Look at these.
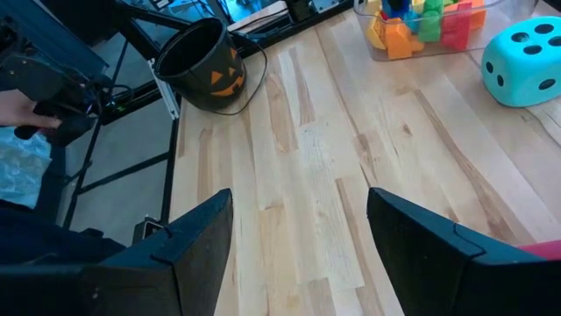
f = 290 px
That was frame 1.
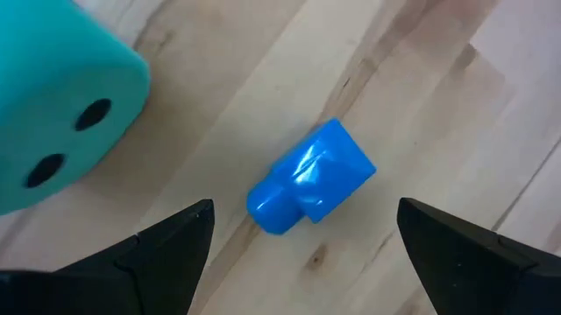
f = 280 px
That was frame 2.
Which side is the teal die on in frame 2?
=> Left
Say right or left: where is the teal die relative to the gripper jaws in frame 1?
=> Right
